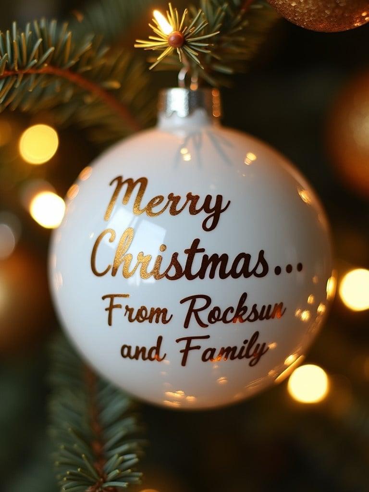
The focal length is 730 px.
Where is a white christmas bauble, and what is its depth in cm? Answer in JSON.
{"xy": [192, 264], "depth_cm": 19.2}
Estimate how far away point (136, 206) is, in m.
0.20
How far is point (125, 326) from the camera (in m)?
0.20
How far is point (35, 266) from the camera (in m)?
0.27
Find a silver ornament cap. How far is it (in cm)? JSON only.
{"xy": [189, 102], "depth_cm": 21.2}
